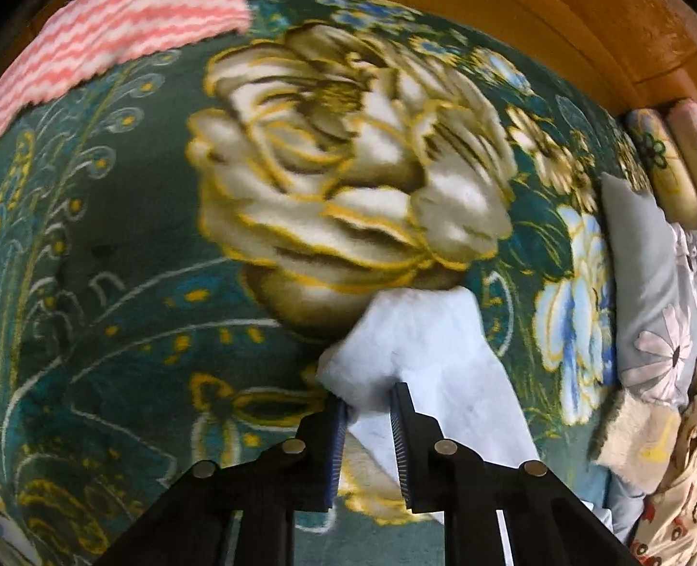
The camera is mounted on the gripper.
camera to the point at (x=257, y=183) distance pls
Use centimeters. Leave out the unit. 13.5
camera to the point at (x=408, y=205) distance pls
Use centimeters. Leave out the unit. 15.8
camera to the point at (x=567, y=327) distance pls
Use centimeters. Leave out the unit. 19.1
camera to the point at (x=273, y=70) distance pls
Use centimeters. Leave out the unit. 15.1
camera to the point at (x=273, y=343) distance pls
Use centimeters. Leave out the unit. 12.2
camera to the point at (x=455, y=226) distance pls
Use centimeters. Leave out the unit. 16.7
